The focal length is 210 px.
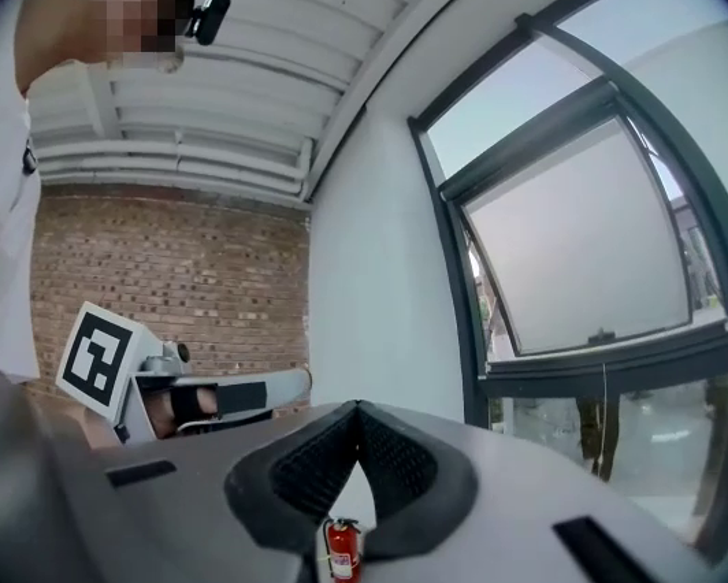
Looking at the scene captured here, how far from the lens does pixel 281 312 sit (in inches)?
58.21

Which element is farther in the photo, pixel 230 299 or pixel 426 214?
pixel 230 299

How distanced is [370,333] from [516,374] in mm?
558

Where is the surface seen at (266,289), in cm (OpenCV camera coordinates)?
(-73.3, -1.9, 146.3)

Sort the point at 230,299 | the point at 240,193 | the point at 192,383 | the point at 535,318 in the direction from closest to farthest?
the point at 192,383 < the point at 535,318 < the point at 230,299 < the point at 240,193

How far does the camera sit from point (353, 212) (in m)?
1.078

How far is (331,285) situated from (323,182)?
0.983 metres

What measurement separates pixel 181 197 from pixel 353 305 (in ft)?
5.446

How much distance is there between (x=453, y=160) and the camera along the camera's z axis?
95.7 cm

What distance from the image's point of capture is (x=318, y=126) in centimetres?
137.7

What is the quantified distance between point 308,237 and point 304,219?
188mm

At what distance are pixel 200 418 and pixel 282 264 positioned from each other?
160.4 cm

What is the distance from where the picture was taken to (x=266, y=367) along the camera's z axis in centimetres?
131.7

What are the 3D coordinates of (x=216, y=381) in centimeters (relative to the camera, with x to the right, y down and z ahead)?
(-9.7, 5.9, 11.2)

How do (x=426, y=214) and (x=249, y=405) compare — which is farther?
(x=426, y=214)

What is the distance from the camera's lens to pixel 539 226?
68.5 centimetres

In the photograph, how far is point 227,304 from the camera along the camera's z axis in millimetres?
1289

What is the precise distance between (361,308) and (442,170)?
0.862 meters

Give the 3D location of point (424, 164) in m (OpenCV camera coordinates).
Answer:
(0.321, -0.670, 0.981)

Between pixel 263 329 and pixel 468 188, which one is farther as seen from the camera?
pixel 263 329

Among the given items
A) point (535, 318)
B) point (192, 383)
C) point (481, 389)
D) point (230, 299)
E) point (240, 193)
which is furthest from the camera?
point (240, 193)

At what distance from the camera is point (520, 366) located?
1.868 ft

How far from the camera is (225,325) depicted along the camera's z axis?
4.085ft
